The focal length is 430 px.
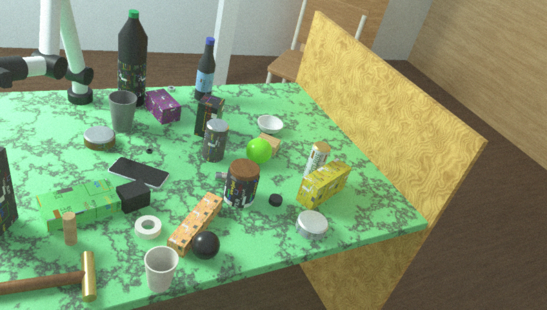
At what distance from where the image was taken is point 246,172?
110.7 cm

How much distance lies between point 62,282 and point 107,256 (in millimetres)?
110

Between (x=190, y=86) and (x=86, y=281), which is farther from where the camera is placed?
(x=190, y=86)

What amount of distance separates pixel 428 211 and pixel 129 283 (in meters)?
0.868

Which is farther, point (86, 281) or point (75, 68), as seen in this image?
point (75, 68)

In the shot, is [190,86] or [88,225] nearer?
[88,225]

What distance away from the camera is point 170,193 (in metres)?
1.145

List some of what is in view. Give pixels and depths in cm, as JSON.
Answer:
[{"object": "bottle", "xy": [133, 57], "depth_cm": 131.6}, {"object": "cup", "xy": [122, 111], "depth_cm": 124.8}, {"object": "block", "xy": [133, 196], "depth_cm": 103.9}, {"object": "can", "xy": [311, 225], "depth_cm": 111.7}]

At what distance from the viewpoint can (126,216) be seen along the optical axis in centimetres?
105.0

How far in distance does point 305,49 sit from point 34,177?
3.673ft

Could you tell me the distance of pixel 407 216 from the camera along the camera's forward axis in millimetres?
1293

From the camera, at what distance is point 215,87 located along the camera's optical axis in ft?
5.423

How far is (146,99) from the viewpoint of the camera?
141.6cm

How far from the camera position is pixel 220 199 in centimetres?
111.3

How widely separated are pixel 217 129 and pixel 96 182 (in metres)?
0.351

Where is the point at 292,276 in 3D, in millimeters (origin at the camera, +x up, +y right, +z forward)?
(-552, 86, 1935)

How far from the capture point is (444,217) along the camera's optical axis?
8.276 feet

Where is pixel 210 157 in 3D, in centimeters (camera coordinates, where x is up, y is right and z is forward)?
(-0.9, -18.8, 127.1)
